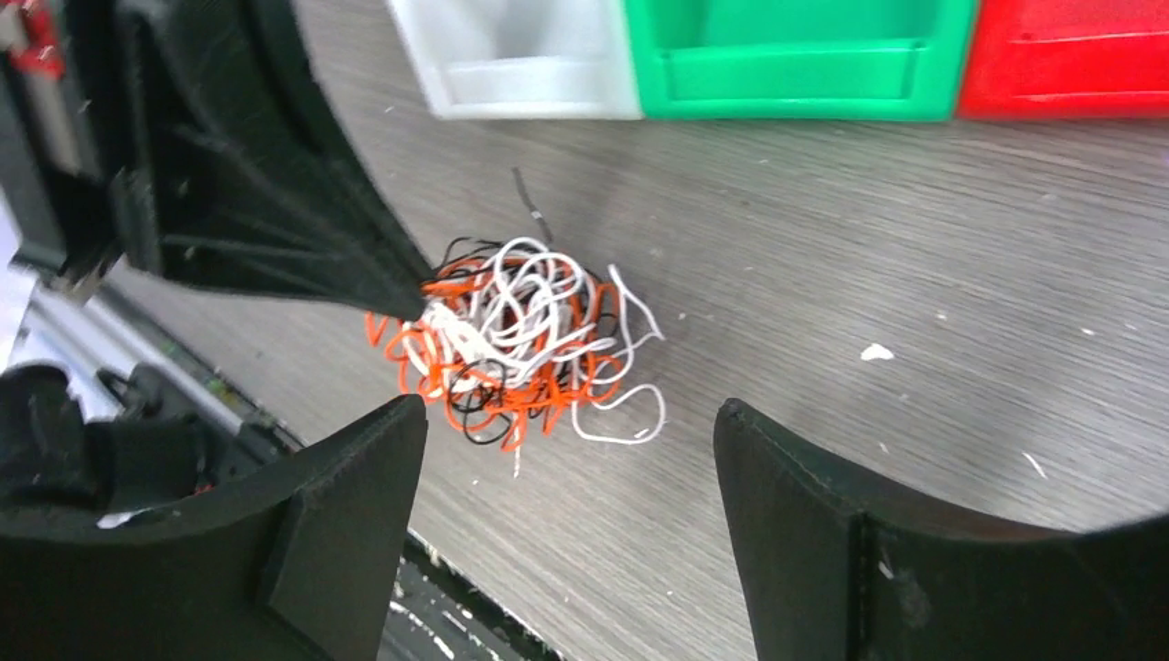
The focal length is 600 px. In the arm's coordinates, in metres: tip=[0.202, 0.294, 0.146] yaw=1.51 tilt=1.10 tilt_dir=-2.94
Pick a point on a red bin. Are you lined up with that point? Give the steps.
Red bin: pixel (1069, 55)
Spot straight below the gripper: (706, 420)
Offset right in the picture: about 0.133 m
Offset up in the picture: about 0.110 m
Picture right, in the arm's axes = (cos(yaw), sin(yaw)) = (cos(1.51), sin(1.51)) = (0.061, 0.998)
Picture up, in the arm's axes = (-sin(yaw), cos(yaw)) = (-0.998, 0.061)
Move = offset right * picture right + offset up * picture up = 0.133 * (0.061, 0.998) + 0.110 * (-0.998, 0.061) = (-0.102, 0.139) m
Target = tip + move = (0.202, 0.294) + (-0.102, 0.139) = (0.100, 0.433) m
Distance to move = sqrt((-0.102)^2 + 0.139^2) = 0.172 m
Lined up (within 0.02 m)? 0.172 >= 0.02, so no
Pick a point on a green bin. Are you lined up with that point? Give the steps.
Green bin: pixel (736, 58)
Spot straight below the gripper: (706, 420)
Offset right in the picture: about 0.032 m
Offset up in the picture: about 0.138 m
Picture right, in the arm's axes = (cos(yaw), sin(yaw)) = (cos(1.51), sin(1.51)) = (0.061, 0.998)
Picture up, in the arm's axes = (-sin(yaw), cos(yaw)) = (-0.998, 0.061)
Move = offset right * picture right + offset up * picture up = 0.032 * (0.061, 0.998) + 0.138 * (-0.998, 0.061) = (-0.136, 0.040) m
Target = tip + move = (0.202, 0.294) + (-0.136, 0.040) = (0.066, 0.334) m
Distance to move = sqrt((-0.136)^2 + 0.040^2) = 0.142 m
Lined up (within 0.02 m)? 0.142 >= 0.02, so no
